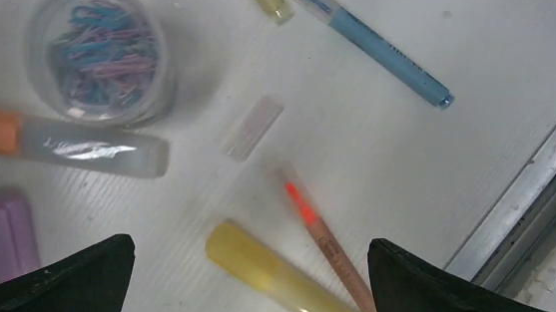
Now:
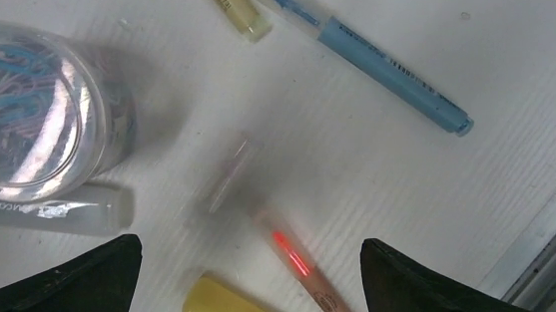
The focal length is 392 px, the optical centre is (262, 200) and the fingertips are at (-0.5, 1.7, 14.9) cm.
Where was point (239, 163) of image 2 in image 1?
[260, 123]
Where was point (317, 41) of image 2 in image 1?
[329, 26]
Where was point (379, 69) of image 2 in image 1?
[377, 49]
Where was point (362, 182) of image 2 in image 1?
[363, 145]
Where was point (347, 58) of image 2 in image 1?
[352, 40]
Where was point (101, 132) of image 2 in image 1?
[160, 79]
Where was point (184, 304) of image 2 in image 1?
[205, 247]
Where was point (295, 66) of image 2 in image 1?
[311, 45]
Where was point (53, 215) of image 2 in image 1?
[103, 156]
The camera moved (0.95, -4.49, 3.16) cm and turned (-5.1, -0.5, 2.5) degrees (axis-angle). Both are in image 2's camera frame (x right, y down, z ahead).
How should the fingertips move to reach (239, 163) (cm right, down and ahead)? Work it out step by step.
Match in image 1: (260, 123)
Lens distortion: small
Without the rotation = (260, 123) rotated by (5.1, 0.5, -2.5) degrees = (259, 86)
Parallax in y = 86 - 163 = -77 px
Pixels from centre = 86 - 200 = -114 px
Depth = (focal length * move down - pixels from centre * move ahead) / parallax = (392 * (-4.49) - (-114) * 3.16) / (-77) = (-1760.08 - (-360.24)) / (-77) = -1399.84 / (-77) = 18.2 cm
Right of the camera = (x - centre x) * depth / focal length = (239 - 262) * 18.2 / 392 = -1.1 cm
Down from the camera = (y - centre y) * depth / focal length = (163 - 200) * 18.2 / 392 = -1.7 cm
From the fingertips = (right, down, depth) - fingertips = (-1.1, -1.7, 18.2) - (-0.5, 1.7, 14.9) = (-0.6, -3.4, 3.3) cm
Is that point where the fingertips would close? no
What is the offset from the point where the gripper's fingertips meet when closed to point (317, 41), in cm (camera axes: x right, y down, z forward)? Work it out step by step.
Match in image 1: (329, 26)
Lens distortion: small
Without the rotation = (329, 26) rotated by (5.1, 0.5, -2.5) degrees = (327, -21)
Parallax in y = -21 - 41 = -62 px
Pixels from centre = -21 - 200 = -221 px
Depth = (focal length * move down - pixels from centre * move ahead) / parallax = (392 * (-4.49) - (-221) * 3.16) / (-62) = (-1760.08 - (-698.36)) / (-62) = -1061.72 / (-62) = 17.1 cm
Right of the camera = (x - centre x) * depth / focal length = (317 - 262) * 17.1 / 392 = 2.4 cm
Down from the camera = (y - centre y) * depth / focal length = (41 - 200) * 17.1 / 392 = -6.9 cm
From the fingertips = (right, down, depth) - fingertips = (2.4, -6.9, 17.1) - (-0.5, 1.7, 14.9) = (2.9, -8.6, 2.2) cm
Is that point where the fingertips would close? no
